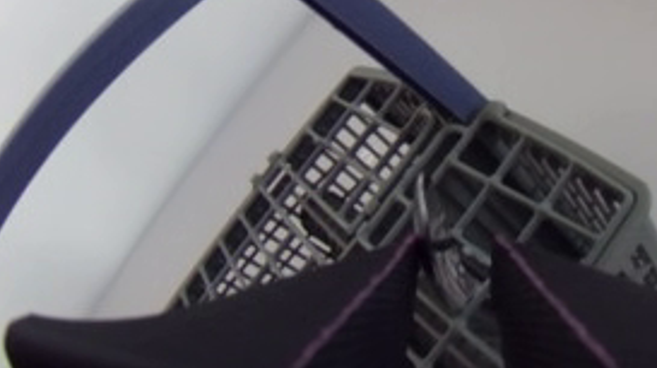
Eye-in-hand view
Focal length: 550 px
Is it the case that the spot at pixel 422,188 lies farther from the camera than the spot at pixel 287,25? no
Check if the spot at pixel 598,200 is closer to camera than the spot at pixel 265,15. yes
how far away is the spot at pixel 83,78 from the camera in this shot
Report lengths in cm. 11.2 cm
